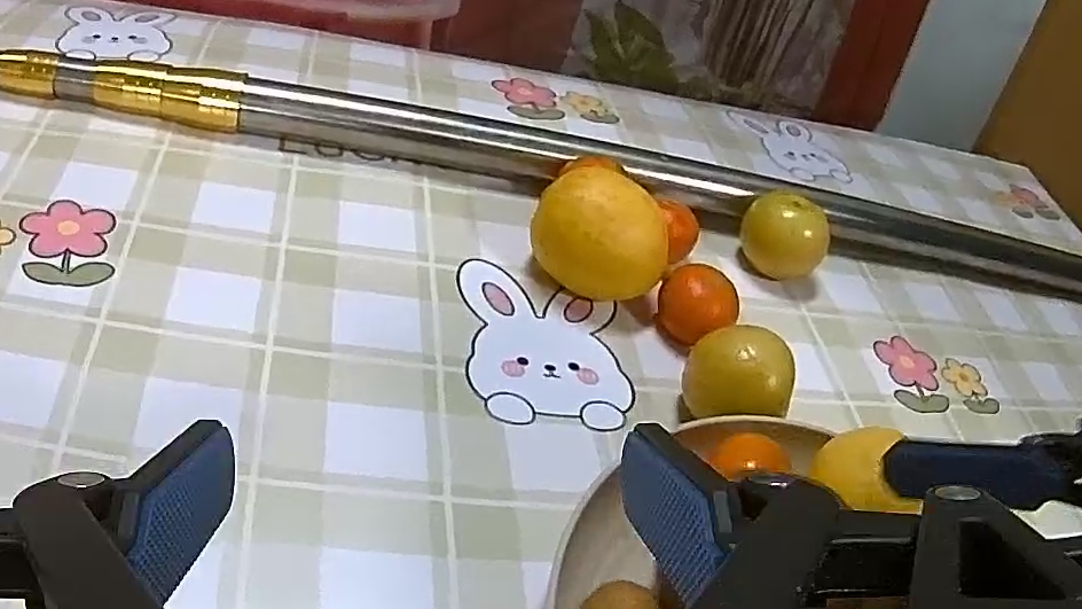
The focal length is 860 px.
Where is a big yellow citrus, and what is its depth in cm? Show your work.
Position in the image: (598, 233)
Opposite edges: (543, 190), (657, 283)
Size in pixels = √((657 − 543)² + (283 − 190)²) = 147 px
Physical size ≈ 6.4 cm
Distance = focal length × physical size ÷ size in pixels = 860 × 6.4 ÷ 147 = 37.4 cm
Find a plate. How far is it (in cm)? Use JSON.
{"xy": [561, 587], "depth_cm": 23.4}
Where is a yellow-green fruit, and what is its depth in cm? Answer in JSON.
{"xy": [737, 369], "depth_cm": 31.2}
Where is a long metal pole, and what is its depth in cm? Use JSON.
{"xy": [440, 137], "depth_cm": 43.2}
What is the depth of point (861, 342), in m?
0.40
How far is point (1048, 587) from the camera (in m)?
0.06
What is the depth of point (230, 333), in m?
0.32
